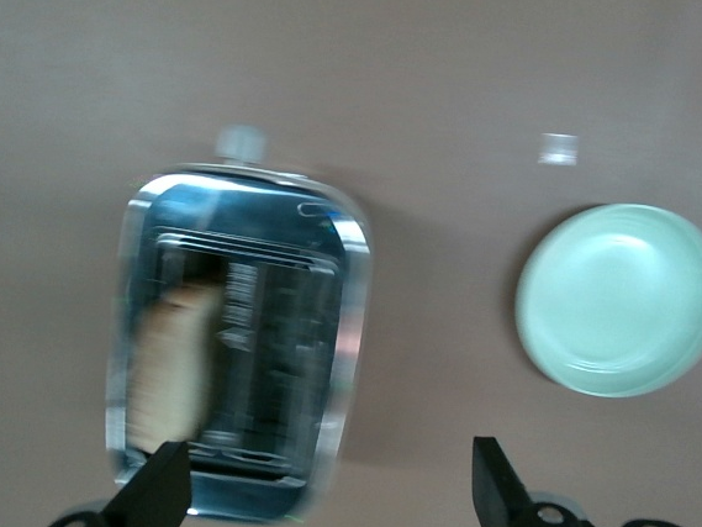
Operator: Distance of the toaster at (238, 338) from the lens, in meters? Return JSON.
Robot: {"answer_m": 0.317}
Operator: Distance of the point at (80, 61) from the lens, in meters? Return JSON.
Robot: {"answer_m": 0.462}
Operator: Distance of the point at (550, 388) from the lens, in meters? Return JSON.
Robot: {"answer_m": 0.508}
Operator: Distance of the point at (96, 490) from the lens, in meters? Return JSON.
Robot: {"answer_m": 0.535}
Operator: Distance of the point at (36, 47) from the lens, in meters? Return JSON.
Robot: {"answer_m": 0.461}
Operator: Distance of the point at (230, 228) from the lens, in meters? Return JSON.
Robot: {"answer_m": 0.302}
